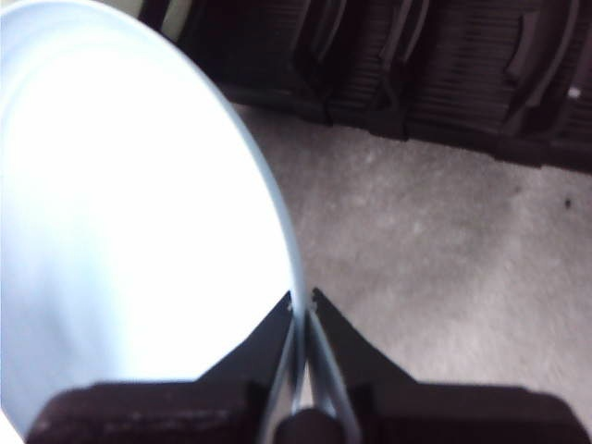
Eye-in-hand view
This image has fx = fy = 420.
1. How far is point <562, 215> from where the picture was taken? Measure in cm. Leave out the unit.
21.7
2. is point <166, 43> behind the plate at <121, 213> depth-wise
No.
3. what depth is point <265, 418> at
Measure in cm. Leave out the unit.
7.2
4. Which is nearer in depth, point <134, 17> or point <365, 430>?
point <365, 430>
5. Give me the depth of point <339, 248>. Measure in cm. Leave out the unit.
26.4
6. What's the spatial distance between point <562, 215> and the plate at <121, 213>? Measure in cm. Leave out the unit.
21.3
